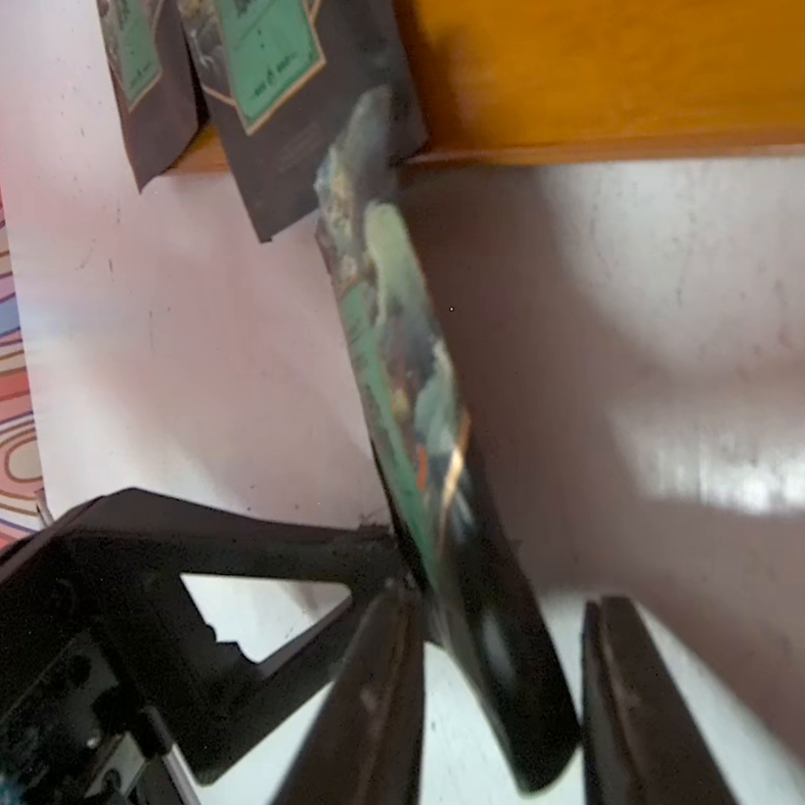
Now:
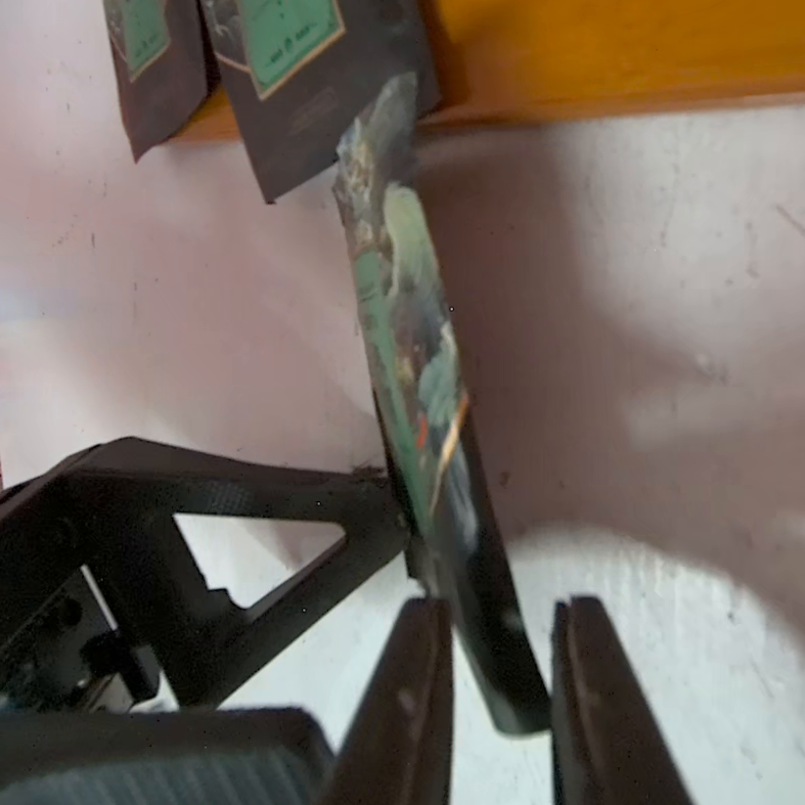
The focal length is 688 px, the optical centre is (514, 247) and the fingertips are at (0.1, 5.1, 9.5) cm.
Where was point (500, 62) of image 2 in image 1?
[489, 99]
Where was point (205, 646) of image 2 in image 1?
[213, 708]
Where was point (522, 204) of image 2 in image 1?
[520, 249]
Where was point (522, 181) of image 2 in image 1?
[519, 224]
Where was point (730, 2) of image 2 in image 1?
[746, 33]
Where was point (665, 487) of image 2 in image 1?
[690, 574]
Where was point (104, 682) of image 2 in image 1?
[115, 742]
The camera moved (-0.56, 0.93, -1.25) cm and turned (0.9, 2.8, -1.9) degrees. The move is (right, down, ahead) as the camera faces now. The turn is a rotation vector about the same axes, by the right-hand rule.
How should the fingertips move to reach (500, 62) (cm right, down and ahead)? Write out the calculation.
In image 1: (489, 99)
Lens distortion: small, but non-square pixels can throw off triangulation
Depth by eye ≈ 11.2 cm
Right of the camera ≈ -0.2 cm
Down from the camera ≈ -2.8 cm
Offset = (right, down, depth) - fingertips = (-0.2, -2.8, 11.2) - (0.1, 5.1, 9.5) = (-0.3, -7.9, 1.7) cm
Would closing now pinch that exact spot? no
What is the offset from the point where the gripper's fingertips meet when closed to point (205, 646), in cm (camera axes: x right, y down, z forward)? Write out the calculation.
In image 1: (213, 708)
Lens distortion: small
Corrected for the turn = (213, 708) rotated by (-0.9, -2.8, 1.9) degrees = (152, 724)
Shift in y = 724 - 646 = 78 px
Pixels from centre = 724 - 247 = 477 px
Depth = (focal length * move down - pixels from centre * move ahead) / shift = (688 * 0.93 - 477 * (-1.25)) / 78 = (639.84 - (-596.25)) / 78 = 1236.09 / 78 = 15.8 cm
Right of the camera ≈ -7.1 cm
Down from the camera ≈ 8.5 cm
Offset = (right, down, depth) - fingertips = (-7.1, 8.5, 15.8) - (0.1, 5.1, 9.5) = (-7.2, 3.4, 6.3) cm
Would closing now pinch that exact spot? no
